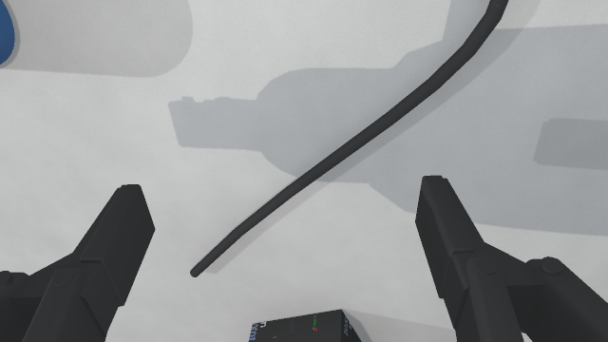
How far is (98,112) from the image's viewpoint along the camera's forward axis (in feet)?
0.615

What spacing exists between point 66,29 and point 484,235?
0.691ft

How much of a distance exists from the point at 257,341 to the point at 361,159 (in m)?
0.151

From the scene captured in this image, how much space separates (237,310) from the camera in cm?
27.4

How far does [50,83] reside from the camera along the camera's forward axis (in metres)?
0.180

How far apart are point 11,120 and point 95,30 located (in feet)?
0.233

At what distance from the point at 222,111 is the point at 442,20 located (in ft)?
0.312

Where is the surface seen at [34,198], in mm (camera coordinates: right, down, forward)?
(-147, 15, 227)

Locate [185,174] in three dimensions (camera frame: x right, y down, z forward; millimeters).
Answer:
(-59, 2, 205)

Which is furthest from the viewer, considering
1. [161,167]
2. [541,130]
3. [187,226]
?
[187,226]

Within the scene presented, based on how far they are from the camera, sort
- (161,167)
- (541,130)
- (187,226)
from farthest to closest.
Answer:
(187,226), (161,167), (541,130)

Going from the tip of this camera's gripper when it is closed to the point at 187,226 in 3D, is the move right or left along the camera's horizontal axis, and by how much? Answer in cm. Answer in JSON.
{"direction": "left", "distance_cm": 5.7}

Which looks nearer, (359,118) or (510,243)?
(359,118)

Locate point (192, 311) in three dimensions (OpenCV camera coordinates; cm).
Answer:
(-7.5, 9.5, 28.0)

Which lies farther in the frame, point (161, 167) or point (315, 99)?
point (161, 167)

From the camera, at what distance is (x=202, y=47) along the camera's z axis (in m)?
0.163

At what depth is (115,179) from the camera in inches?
8.34

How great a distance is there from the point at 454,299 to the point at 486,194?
0.106 m

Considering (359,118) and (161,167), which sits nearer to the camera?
(359,118)

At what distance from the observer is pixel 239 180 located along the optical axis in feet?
0.670

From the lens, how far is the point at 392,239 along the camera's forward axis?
0.219 meters

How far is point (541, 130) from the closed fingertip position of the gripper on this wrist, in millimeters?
115

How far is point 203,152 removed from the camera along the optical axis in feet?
0.642

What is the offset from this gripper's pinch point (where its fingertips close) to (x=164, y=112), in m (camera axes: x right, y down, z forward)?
(-0.055, -0.036, 0.050)

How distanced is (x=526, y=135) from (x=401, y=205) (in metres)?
0.063

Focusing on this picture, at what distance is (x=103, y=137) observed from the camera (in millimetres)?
196

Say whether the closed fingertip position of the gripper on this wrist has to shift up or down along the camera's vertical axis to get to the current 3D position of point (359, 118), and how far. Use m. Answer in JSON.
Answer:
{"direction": "up", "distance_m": 0.033}
